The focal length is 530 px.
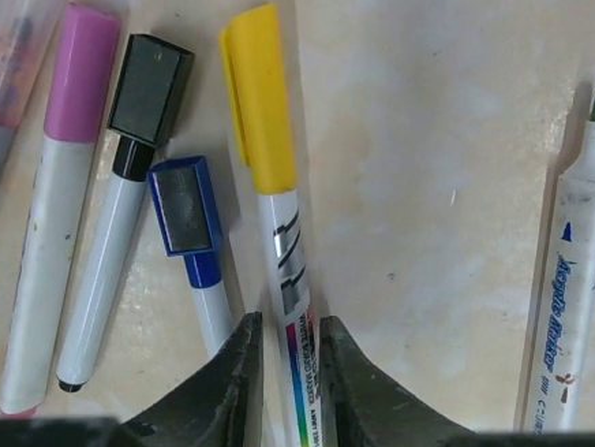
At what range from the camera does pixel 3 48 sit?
0.127 m

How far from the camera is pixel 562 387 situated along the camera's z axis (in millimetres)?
142

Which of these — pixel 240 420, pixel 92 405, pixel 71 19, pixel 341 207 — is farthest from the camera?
pixel 92 405

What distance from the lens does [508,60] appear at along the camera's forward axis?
127 millimetres

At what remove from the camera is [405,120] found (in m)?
0.132

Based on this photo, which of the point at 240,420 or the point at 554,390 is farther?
the point at 554,390

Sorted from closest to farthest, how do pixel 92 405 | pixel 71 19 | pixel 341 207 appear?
pixel 71 19
pixel 341 207
pixel 92 405

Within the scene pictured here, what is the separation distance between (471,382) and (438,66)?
89mm

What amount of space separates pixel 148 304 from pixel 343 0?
0.313 feet

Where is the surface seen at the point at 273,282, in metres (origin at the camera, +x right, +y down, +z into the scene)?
(-0.006, 0.016, 0.139)

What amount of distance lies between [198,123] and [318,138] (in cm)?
3.0

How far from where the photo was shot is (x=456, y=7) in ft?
0.407

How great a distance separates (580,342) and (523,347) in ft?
0.052

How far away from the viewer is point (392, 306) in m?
0.148

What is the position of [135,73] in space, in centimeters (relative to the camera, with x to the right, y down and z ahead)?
(-3.6, -3.3, 12.1)

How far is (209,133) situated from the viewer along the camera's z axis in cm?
13.6

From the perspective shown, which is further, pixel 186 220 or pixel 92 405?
pixel 92 405

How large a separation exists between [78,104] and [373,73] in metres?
0.070

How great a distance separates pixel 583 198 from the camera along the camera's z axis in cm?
12.9

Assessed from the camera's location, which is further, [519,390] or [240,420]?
[519,390]

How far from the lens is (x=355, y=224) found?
0.464 ft

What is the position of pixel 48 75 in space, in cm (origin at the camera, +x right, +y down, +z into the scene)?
(-6.1, -3.6, 13.3)

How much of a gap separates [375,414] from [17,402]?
0.402ft
